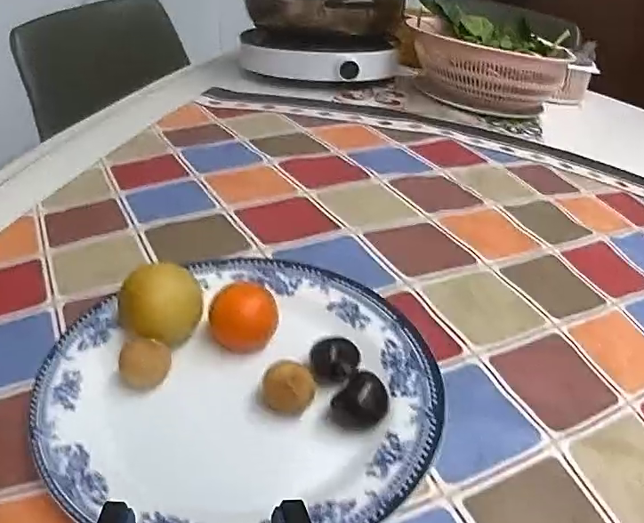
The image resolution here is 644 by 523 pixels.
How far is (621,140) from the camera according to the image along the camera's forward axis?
0.755 meters

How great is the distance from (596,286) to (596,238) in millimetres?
84

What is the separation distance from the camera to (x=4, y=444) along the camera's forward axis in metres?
0.241

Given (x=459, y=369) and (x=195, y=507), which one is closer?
(x=195, y=507)

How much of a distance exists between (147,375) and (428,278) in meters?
0.209

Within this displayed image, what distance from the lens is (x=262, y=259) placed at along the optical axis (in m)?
0.369

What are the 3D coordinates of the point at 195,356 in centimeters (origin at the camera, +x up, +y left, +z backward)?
(-5.3, 7.2, -30.2)

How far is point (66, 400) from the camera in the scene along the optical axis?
258 millimetres

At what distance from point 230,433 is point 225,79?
0.671 meters

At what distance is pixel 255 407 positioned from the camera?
274 millimetres

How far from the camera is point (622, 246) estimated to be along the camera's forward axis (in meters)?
0.463

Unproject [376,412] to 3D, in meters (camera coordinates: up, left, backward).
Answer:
(-0.071, -0.028, -0.258)

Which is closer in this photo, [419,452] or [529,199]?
[419,452]

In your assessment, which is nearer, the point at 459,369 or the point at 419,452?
the point at 419,452

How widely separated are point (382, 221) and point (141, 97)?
472mm

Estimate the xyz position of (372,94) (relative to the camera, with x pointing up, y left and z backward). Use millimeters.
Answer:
(243, -80, -774)

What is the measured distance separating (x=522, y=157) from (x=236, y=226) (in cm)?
37.0

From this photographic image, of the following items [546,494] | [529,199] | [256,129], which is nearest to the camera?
[546,494]

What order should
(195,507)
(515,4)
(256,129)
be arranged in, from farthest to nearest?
(515,4) → (256,129) → (195,507)

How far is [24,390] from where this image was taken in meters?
0.275

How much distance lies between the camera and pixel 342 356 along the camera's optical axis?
28.3 centimetres

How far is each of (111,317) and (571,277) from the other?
1.120 ft

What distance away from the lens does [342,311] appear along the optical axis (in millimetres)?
335
